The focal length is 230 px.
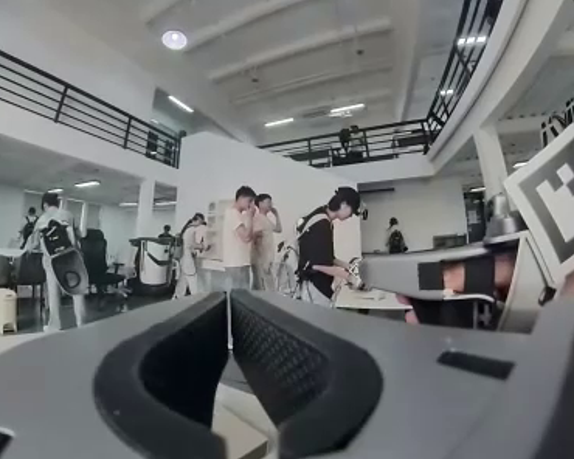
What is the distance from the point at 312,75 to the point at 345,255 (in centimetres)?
536.4

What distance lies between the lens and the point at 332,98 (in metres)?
7.310

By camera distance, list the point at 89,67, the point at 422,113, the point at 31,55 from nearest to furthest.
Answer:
1. the point at 31,55
2. the point at 89,67
3. the point at 422,113

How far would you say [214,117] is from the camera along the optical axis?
6261mm

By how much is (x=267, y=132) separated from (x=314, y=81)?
118.36 inches

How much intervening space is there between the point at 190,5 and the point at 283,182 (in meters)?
4.487

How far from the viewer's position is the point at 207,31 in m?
4.073

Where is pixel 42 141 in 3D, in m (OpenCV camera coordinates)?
(-3.611, -1.127, 2.092)

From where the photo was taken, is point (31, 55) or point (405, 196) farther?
point (405, 196)

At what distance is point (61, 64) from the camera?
6.763 ft

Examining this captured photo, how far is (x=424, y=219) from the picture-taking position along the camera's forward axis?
545.0 cm

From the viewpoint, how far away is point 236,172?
172.38 inches

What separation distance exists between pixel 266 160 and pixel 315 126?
5.121 meters

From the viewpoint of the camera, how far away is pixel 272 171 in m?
4.188

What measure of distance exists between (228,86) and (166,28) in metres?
2.699

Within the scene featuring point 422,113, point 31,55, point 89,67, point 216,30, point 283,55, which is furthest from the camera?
point 422,113

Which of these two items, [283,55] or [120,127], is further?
[283,55]

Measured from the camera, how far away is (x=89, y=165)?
3.089 m

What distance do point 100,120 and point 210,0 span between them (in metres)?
3.590

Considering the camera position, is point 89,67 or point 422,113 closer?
point 89,67

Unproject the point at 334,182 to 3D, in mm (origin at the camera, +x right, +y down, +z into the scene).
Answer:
(799, -759, 3925)

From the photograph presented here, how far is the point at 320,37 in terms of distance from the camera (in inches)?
186.30

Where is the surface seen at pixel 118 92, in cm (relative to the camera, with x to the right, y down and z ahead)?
(-334.1, -270.9, 333.4)
